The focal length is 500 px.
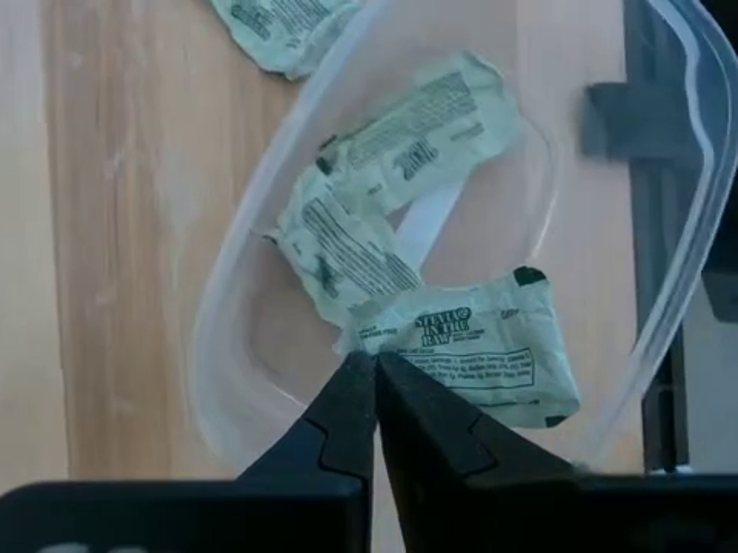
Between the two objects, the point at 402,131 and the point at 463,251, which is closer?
the point at 402,131

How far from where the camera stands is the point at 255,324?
0.13m

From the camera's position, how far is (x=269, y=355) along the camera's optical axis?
0.440 feet

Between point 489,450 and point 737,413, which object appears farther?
point 737,413

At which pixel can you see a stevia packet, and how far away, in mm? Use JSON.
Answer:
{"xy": [482, 346], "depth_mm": 118}

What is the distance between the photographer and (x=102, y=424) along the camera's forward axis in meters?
0.12

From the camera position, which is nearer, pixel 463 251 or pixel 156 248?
pixel 156 248

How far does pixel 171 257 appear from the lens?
12.6cm

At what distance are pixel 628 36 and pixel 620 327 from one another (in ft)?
0.33

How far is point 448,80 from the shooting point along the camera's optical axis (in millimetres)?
128

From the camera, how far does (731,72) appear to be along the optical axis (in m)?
0.19

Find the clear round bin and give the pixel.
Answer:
[288, 361]

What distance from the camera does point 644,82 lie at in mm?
178

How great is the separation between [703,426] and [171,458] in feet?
0.60

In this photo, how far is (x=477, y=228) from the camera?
15.7 centimetres

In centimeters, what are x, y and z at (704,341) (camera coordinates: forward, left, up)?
(18.9, -12.0, -2.4)

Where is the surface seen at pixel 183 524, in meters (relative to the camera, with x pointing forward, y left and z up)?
(0.034, 0.013, -0.018)

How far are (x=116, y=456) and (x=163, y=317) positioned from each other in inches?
1.48

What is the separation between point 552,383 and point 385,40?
4.15 inches
